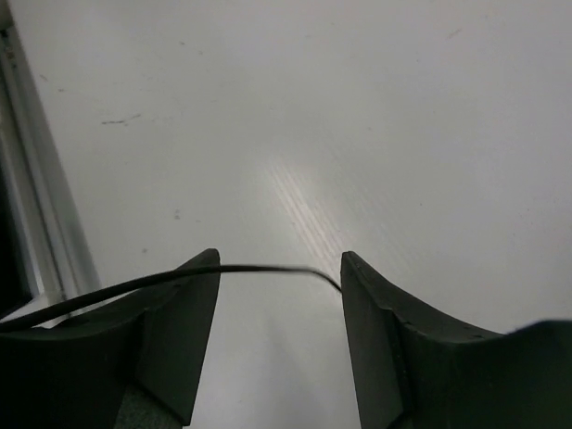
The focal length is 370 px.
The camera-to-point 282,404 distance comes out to 24.9 centimetres.
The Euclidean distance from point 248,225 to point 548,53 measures 29.2 centimetres.
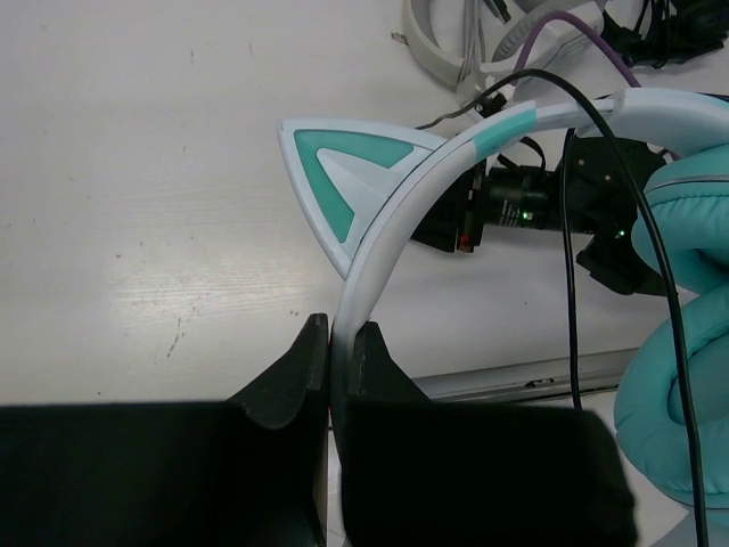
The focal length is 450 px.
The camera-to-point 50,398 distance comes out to 43.7 centimetres.
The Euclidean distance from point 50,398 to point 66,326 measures 7.1 centimetres.
